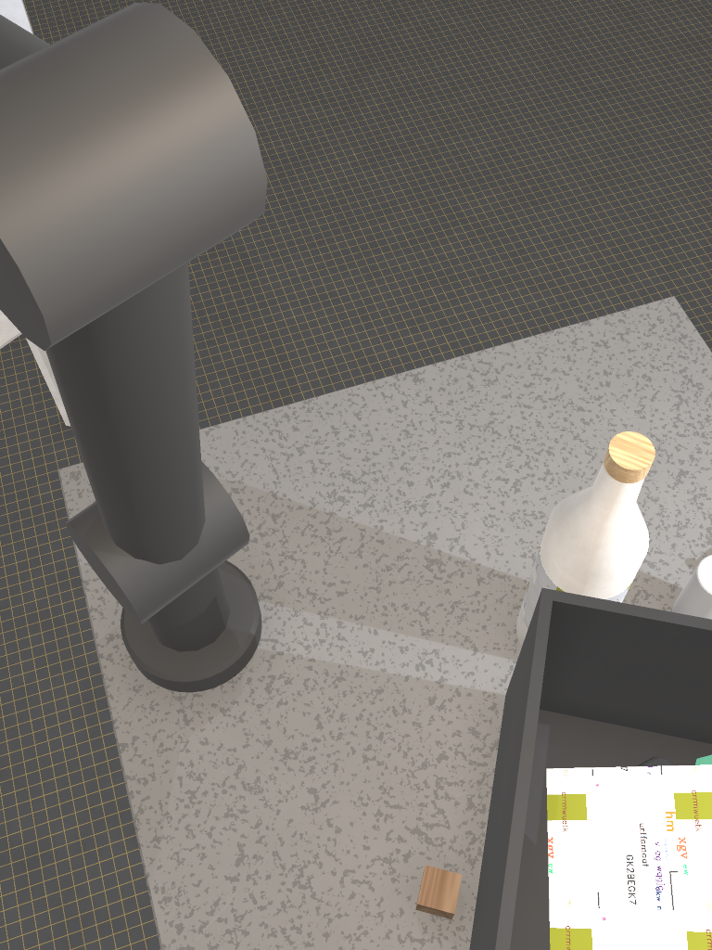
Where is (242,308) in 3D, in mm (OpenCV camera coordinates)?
(-255, -374, 2250)

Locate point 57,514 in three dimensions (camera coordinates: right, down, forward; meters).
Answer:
(-0.590, 0.078, 1.978)

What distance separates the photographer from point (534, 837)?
814 mm

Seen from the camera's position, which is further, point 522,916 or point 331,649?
point 331,649

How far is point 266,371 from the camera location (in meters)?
2.156

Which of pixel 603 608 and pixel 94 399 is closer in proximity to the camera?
pixel 94 399

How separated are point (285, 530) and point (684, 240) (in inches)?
67.53

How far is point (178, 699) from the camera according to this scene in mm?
881

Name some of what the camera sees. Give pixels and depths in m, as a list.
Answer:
- bottle (595,532): 0.711 m

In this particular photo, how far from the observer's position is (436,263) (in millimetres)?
2313

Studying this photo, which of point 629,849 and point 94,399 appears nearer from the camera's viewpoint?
point 94,399

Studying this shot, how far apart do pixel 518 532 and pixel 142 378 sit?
0.566m

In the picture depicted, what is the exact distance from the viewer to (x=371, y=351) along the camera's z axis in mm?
2182

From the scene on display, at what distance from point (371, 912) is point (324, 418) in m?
0.474

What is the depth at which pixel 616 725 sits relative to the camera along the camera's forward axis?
2.826 feet

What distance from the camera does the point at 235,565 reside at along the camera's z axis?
0.949 m

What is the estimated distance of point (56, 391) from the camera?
1.983m

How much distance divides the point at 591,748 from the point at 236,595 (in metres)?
0.333
